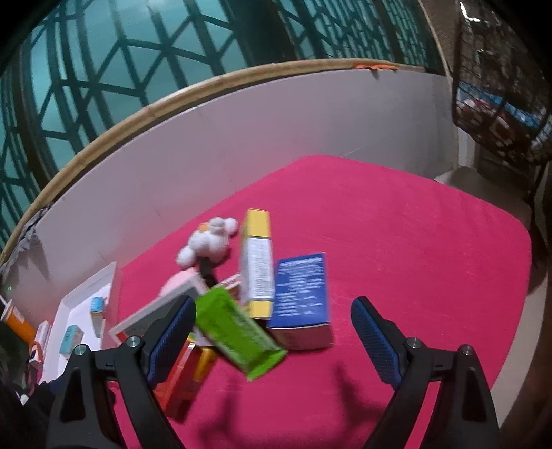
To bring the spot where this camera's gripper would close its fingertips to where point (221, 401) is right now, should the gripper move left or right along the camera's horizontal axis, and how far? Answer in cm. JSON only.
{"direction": "left", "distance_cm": 5.3}

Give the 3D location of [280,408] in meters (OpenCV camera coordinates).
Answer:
(0.007, 0.152, 0.145)

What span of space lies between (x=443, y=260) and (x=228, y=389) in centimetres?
28.3

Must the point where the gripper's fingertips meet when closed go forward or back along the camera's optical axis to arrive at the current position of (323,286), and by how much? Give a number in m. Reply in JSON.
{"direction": "forward", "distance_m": 0.048}

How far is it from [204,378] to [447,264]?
0.309 m

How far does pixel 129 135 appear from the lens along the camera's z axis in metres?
0.376

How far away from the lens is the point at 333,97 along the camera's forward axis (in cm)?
54.8

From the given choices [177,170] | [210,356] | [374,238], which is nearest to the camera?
[210,356]

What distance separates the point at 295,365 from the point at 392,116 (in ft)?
3.223

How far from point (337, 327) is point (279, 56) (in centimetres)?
79.1

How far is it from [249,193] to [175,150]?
0.208 meters

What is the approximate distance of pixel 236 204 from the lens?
478 millimetres

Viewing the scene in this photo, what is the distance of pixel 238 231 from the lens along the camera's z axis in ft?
1.269

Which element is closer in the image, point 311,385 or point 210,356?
point 311,385

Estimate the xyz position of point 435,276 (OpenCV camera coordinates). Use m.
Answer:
(0.185, 0.043, 0.186)

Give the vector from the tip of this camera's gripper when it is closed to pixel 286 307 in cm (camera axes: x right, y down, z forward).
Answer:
(1.1, 2.2, 4.3)

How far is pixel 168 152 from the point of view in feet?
1.349

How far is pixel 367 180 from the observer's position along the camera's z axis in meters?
0.376

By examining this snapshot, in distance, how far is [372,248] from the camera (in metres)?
0.254

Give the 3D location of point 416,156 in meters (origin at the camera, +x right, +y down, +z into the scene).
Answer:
(0.796, -0.455, 0.910)

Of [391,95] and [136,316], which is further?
[391,95]

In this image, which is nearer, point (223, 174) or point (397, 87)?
point (223, 174)

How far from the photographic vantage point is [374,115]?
65.7 centimetres

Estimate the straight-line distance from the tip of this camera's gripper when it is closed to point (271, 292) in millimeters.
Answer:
64

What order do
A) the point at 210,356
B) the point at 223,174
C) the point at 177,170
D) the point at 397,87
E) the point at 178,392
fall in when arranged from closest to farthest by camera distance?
the point at 178,392
the point at 210,356
the point at 177,170
the point at 223,174
the point at 397,87

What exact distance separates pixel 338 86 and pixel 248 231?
2.069 ft

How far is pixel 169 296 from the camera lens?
0.709 feet
